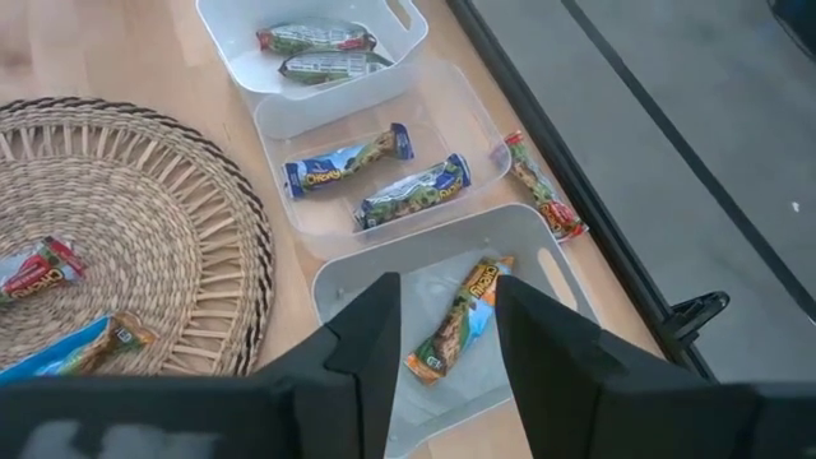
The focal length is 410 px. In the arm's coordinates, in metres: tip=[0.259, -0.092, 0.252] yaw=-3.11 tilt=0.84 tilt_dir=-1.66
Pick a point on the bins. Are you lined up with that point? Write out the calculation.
Bins: pixel (421, 273)
Where the gripper would land if it went straight down: (380, 393)
Offset right in the picture: about 0.034 m
Offset up in the picture: about 0.104 m
Picture right, in the arm's axes = (cos(yaw), sin(yaw)) = (cos(-3.11), sin(-3.11)) = (-1.000, -0.032)
Picture up, in the arm's axes = (-sin(yaw), cos(yaw)) = (0.032, -1.000)
Move = offset right * picture right + offset up * picture up = 0.034 * (-1.000, -0.032) + 0.104 * (0.032, -1.000) = (-0.031, -0.105) m
Target = tip + move = (0.259, -0.092) + (-0.031, -0.105) = (0.228, -0.197) m
Distance to move = sqrt((-0.031)^2 + (-0.105)^2) = 0.109 m
Lined up (within 0.02 m)? 0.109 >= 0.02, so no
